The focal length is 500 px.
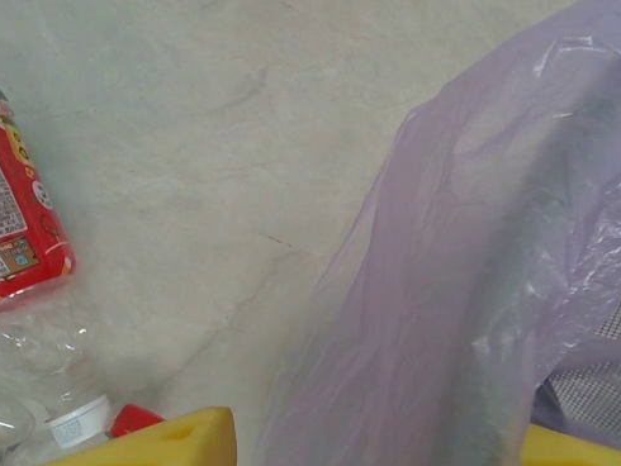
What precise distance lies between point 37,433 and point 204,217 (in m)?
0.162

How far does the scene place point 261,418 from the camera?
1.032ft

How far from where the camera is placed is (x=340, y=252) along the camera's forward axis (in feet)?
1.177

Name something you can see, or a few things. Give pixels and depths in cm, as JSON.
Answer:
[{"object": "lavender bag", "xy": [467, 269], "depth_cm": 7.8}]

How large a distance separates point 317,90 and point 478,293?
34.7 centimetres

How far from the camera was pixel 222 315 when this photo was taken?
1.078 ft

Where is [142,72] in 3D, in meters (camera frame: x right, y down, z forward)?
(-0.121, -0.116, 0.367)

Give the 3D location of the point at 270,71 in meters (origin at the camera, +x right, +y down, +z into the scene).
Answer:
(-0.031, -0.126, 0.394)

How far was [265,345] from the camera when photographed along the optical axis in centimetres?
32.9

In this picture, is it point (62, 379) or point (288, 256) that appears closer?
point (62, 379)

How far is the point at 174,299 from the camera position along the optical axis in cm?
32.4

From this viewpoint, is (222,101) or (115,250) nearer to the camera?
(115,250)

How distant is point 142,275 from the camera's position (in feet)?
1.064

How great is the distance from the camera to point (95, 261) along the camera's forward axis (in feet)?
1.050

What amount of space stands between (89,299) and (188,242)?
0.070 m

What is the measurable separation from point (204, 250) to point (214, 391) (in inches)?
3.65

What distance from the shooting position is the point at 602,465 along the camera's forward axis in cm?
6.5

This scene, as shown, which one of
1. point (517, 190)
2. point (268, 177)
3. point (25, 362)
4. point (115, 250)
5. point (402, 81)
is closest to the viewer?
point (517, 190)
